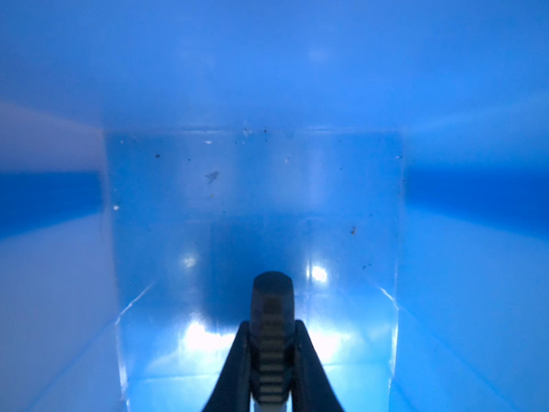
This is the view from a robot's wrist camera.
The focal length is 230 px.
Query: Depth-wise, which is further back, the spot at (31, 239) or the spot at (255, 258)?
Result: spot at (255, 258)
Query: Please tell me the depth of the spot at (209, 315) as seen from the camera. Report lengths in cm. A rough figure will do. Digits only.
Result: 11
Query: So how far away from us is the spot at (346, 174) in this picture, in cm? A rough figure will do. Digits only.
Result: 10
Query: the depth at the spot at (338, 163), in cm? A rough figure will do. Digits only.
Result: 10
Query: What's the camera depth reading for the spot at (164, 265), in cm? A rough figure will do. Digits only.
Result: 10
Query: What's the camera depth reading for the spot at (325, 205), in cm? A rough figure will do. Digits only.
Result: 10
